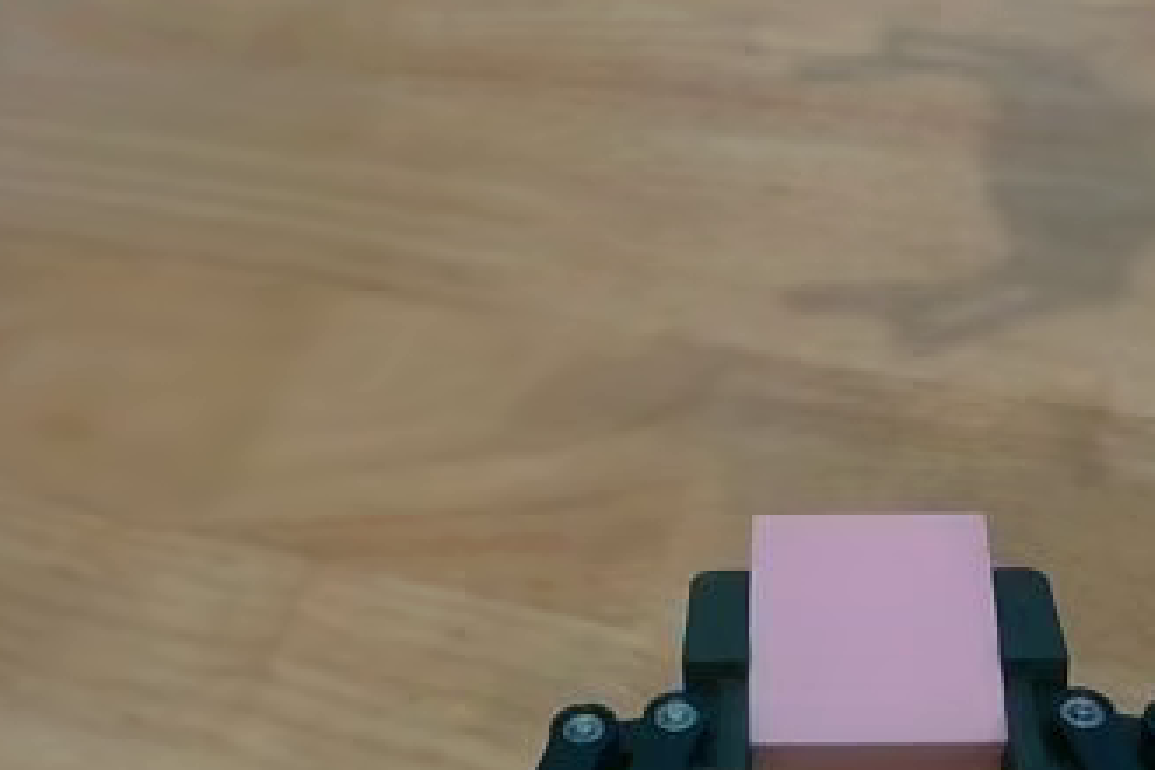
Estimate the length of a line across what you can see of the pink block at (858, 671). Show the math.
Real span ≈ 2.9 cm
Edges: (750, 671), (999, 671)
Span in pixels = 999 − 750 = 249 px
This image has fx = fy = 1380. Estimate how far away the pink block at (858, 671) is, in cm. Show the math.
Distance from the camera = focal length × real span ÷ span in pixels = 1380 × 2.9 ÷ 249 = 16.1 cm
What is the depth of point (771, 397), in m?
0.325
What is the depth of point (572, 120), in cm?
39.7
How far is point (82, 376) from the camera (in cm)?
34.3
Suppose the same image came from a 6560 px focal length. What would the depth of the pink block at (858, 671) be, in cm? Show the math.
Distance from the camera = focal length × real span ÷ span in pixels = 6560 × 2.9 ÷ 249 = 76.4 cm
